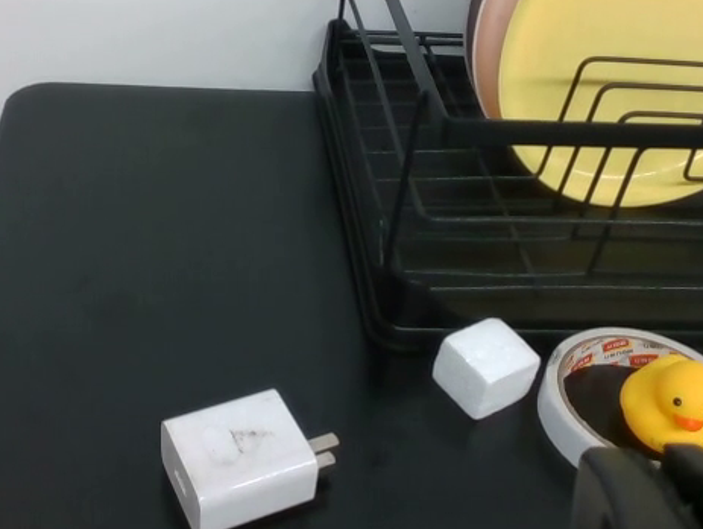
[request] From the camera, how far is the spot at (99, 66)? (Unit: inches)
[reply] 27.4 in
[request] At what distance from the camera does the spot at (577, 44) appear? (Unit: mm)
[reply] 566 mm
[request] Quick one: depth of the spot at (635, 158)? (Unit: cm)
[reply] 51.0 cm
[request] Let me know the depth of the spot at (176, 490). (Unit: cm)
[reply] 39.0 cm
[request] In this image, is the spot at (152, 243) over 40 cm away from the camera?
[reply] Yes
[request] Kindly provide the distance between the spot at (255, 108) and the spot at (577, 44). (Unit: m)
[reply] 0.237 m
